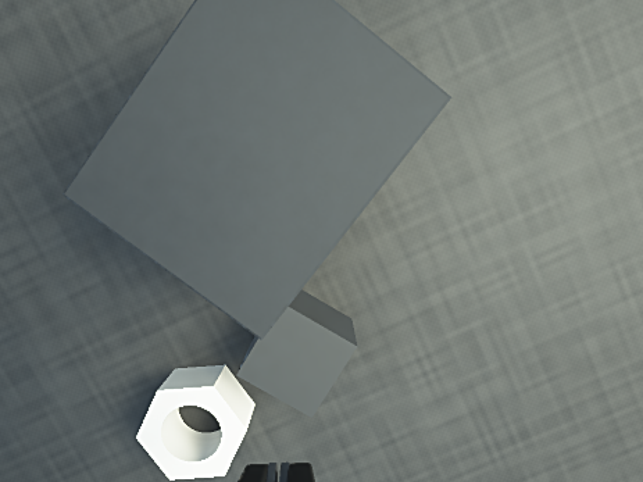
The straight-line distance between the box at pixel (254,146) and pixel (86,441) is seventeen centimetres.
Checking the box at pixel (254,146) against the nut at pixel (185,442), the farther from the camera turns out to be the nut.
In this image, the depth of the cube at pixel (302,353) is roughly fifteen centimetres.
